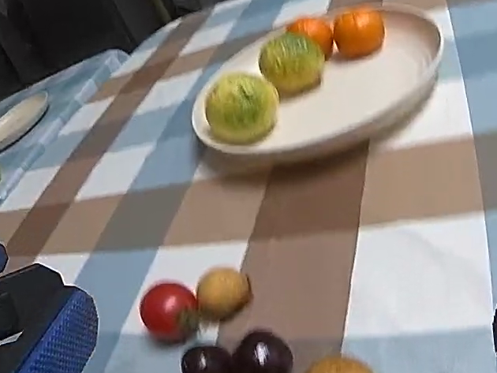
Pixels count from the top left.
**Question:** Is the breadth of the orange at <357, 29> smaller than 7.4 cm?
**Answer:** Yep.

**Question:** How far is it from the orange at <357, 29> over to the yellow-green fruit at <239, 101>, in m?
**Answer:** I'd say 0.120 m.

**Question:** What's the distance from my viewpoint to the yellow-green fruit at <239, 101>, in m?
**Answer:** 0.330 m or so.

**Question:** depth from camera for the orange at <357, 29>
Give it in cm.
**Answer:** It's roughly 37.8 cm from the lens.

